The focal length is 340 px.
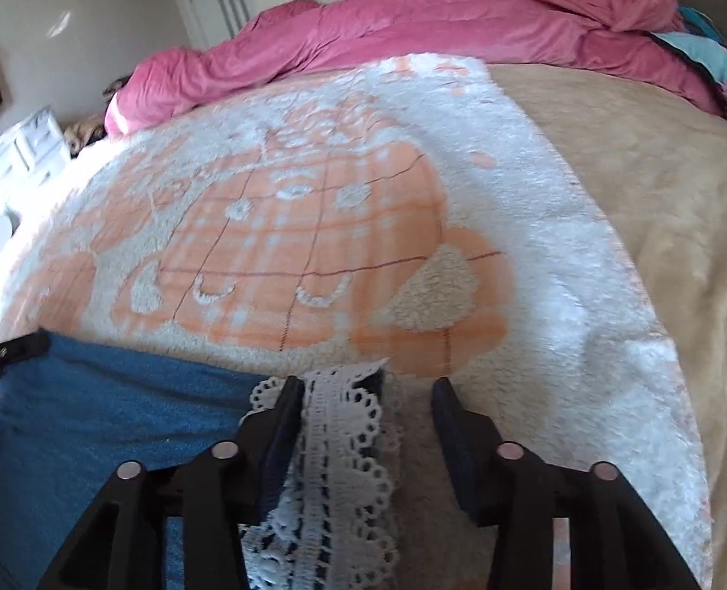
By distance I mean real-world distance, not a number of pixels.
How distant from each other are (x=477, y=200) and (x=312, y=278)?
99 mm

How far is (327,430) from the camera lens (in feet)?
0.30

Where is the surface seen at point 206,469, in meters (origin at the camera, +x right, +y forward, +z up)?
(-0.036, 0.064, -0.040)

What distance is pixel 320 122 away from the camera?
12.44 inches

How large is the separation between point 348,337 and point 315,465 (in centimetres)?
6.5

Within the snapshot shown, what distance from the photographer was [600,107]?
0.919ft

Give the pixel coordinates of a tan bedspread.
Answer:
(674, 206)

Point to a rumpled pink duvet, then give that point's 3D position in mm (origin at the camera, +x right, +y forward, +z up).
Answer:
[427, 25], at (114, 458, 493)

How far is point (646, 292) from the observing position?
0.396 ft

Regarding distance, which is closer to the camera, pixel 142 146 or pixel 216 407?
pixel 216 407

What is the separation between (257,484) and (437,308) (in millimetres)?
102

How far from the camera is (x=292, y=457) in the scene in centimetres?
8.8

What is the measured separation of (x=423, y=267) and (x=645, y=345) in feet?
0.36

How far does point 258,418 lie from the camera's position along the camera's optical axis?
0.284ft

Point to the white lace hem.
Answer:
(340, 469)

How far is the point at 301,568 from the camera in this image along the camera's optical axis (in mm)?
66

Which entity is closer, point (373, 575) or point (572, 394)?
point (373, 575)

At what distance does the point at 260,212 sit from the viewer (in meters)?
0.23

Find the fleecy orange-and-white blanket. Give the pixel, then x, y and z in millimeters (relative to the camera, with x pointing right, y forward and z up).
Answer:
[318,250], at (-25, 186, 25)

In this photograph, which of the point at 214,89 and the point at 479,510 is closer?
the point at 479,510

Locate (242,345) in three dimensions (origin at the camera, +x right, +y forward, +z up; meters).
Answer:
(-0.058, 0.153, -0.024)
